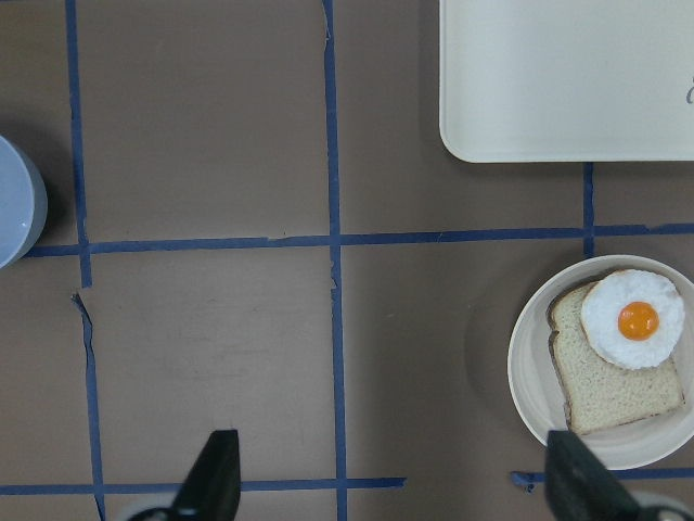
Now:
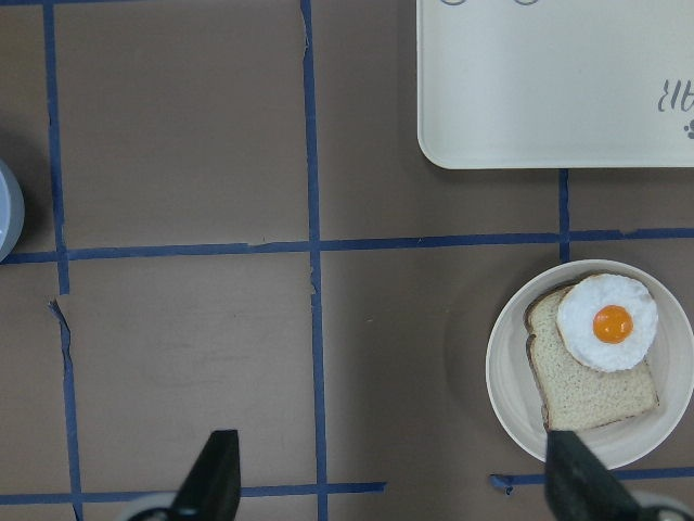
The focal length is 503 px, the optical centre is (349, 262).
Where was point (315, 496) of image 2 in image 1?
[334, 491]
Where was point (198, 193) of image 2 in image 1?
[219, 187]
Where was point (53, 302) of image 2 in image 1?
[76, 295]
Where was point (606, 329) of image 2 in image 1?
[631, 326]
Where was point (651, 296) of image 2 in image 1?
[677, 293]
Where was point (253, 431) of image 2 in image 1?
[272, 425]
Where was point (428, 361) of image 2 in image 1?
[449, 357]
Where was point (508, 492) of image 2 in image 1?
[529, 489]
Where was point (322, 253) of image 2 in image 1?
[343, 247]
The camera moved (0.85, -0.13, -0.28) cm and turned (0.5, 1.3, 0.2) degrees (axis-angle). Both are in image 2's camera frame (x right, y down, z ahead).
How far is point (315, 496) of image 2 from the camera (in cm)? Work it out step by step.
In image 1: (334, 491)
Lens distortion: small
Corrected for the turn = (334, 491) rotated by (-0.5, -1.3, -0.2) degrees = (323, 497)
Parallax in x = 323 − 315 = 8 px, too small to triangulate
Depth ≈ 49.7 cm
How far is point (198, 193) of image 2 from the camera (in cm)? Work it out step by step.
In image 1: (219, 187)
Lens distortion: small
Corrected for the turn = (219, 187) rotated by (-0.5, -1.3, -0.2) degrees = (207, 192)
Parallax in x = 207 − 198 = 9 px, too small to triangulate
Depth ≈ 48.1 cm
